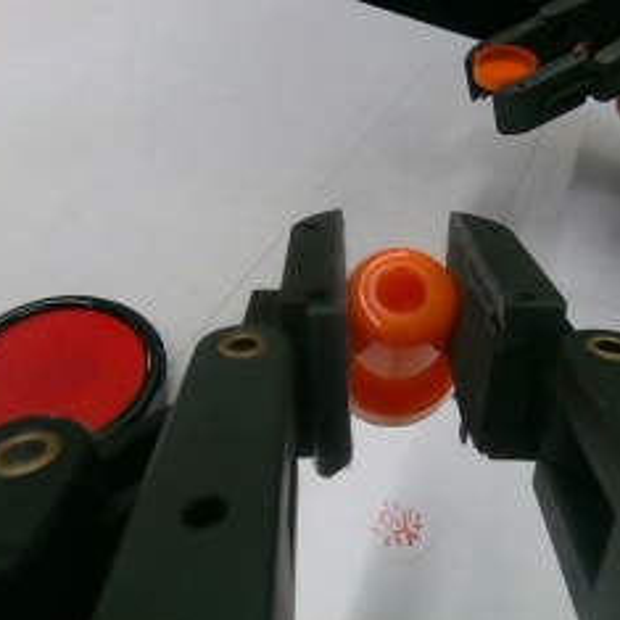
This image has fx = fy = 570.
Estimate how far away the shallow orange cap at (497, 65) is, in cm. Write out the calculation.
Real size ≈ 2.8 cm
Opposite edges: (473, 76), (531, 51)
Apparent size = √((531 − 473)² + (76 − 51)²) = 63 px
Distance from the camera = focal length × real size ÷ apparent size = 570 × 2.8 ÷ 63 = 25.3 cm
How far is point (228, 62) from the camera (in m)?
0.368
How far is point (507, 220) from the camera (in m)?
0.305
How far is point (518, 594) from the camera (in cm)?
17.9
